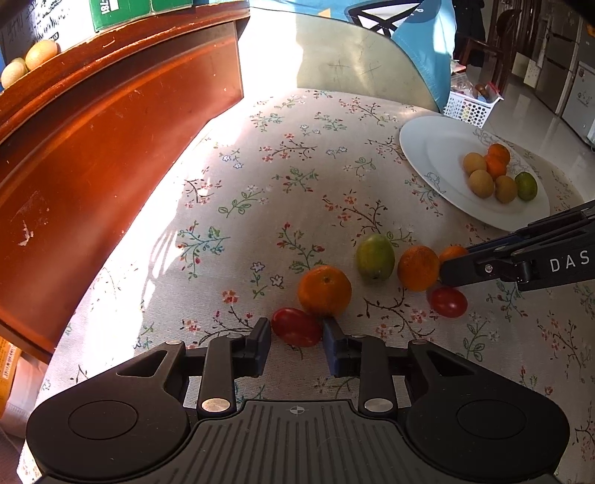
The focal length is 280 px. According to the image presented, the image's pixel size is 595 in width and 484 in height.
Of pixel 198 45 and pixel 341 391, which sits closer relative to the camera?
pixel 341 391

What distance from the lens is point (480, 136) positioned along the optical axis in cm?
29.7

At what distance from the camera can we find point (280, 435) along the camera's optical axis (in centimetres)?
5.1

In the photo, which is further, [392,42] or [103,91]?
[392,42]

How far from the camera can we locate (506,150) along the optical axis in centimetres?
25.3

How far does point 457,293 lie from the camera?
0.539 feet

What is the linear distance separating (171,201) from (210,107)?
0.162m

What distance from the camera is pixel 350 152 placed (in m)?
0.279

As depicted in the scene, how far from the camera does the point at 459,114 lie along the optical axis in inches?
39.43

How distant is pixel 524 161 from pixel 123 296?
478 mm

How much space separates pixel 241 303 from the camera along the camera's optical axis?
181mm

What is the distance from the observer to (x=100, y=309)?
0.174m

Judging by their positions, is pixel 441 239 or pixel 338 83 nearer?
pixel 441 239

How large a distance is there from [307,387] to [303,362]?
0.051 ft

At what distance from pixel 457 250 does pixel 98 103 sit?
297 millimetres

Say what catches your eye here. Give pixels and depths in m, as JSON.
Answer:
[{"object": "red-brown wooden cabinet", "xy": [112, 149], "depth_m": 0.188}, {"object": "orange", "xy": [324, 291], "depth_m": 0.161}, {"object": "green fruit", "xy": [375, 257], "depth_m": 0.177}, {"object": "white basket", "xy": [469, 106], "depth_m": 0.942}, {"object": "red tomato", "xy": [296, 327], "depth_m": 0.154}]

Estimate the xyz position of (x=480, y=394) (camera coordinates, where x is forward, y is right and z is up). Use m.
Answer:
(0.054, 0.047, -0.036)

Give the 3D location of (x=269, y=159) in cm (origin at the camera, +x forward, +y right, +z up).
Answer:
(27.6, -3.0, 10.1)
